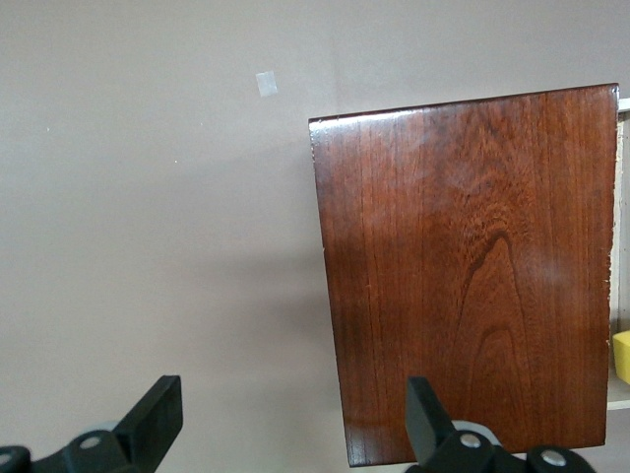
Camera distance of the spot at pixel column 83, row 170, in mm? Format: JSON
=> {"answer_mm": 542}
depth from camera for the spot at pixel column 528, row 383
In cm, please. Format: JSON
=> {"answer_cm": 36}
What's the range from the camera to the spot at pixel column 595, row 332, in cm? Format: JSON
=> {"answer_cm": 35}
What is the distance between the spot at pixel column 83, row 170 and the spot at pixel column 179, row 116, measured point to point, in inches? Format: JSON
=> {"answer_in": 6}
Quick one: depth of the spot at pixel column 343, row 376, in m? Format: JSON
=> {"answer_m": 0.37}
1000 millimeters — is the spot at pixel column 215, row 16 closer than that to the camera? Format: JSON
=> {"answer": true}
